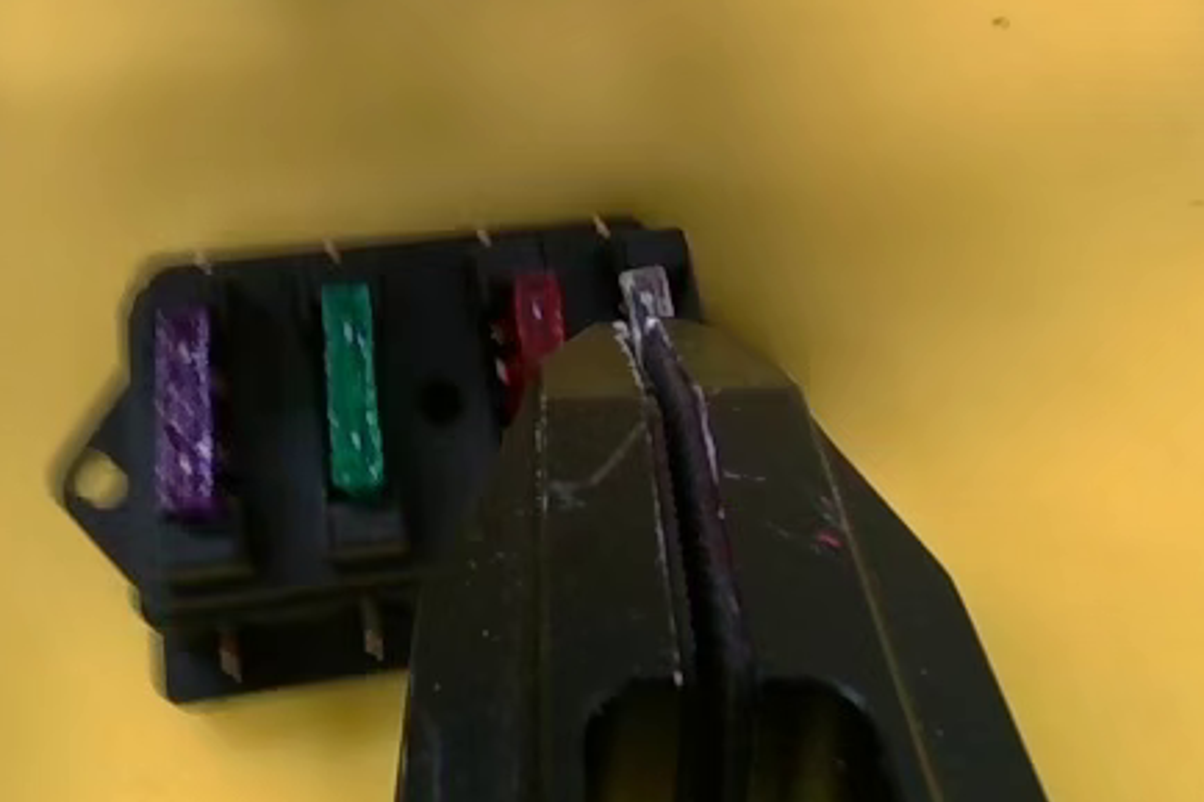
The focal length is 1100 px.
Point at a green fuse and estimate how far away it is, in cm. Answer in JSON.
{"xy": [350, 351], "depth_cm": 12.1}
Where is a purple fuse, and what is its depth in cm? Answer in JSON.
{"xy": [184, 331], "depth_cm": 11.9}
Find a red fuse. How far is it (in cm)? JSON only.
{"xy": [539, 317], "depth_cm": 12.2}
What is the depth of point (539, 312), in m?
0.122
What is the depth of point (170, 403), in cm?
11.6
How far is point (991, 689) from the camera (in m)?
0.061
